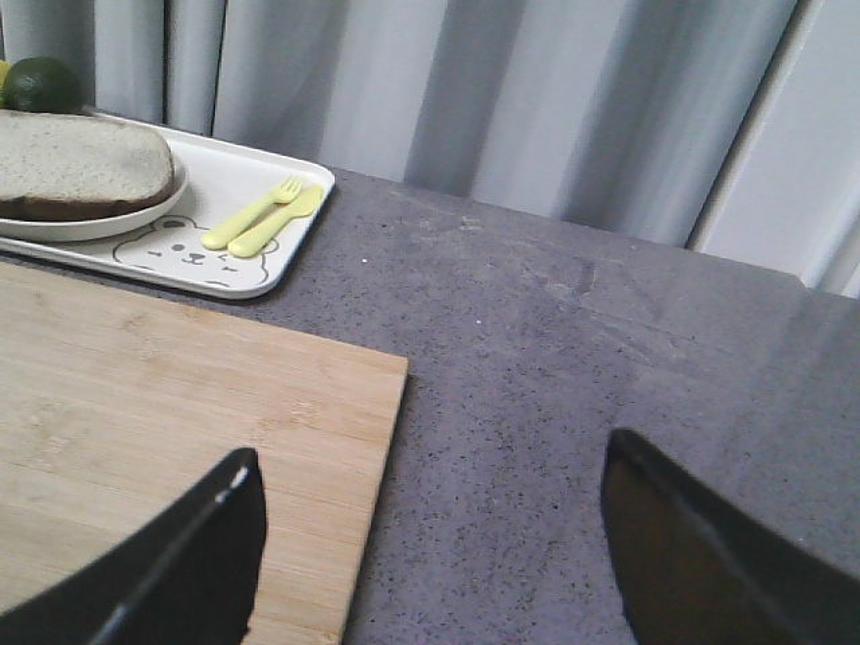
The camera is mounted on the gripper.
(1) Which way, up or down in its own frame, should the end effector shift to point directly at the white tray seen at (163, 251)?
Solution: Down
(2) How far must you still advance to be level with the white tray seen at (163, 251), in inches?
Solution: ~15.4 inches
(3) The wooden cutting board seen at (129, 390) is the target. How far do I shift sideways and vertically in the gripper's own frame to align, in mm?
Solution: Left: 167 millimeters and down: 100 millimeters
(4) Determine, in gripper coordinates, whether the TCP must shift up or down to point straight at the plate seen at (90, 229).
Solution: Down
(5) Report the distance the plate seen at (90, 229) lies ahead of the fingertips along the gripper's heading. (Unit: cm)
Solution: ~37.2 centimeters
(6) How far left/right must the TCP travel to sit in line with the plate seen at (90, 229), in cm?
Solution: Left: 24.8 centimeters
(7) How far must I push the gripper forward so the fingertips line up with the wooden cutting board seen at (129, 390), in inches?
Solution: ~8.9 inches
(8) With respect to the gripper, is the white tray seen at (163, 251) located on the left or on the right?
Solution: Left
